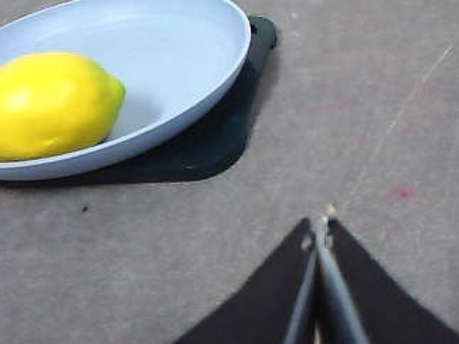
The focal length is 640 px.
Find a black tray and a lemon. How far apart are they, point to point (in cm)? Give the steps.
Black tray: pixel (208, 147), depth ≈ 34.2 cm
Lemon: pixel (44, 105), depth ≈ 31.5 cm
Gap in the image plane ≈ 7.9 cm
Depth gap = 34.2 − 31.5 = 2.7 cm
Total distance = √(gap in the image plane² + depth gap²) = √(7.9² + 2.7²) = 8.3 cm
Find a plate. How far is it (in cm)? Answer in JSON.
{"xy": [173, 43], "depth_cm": 42.9}
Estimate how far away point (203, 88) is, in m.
0.379
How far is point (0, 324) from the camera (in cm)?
27.4
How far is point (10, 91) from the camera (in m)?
0.316
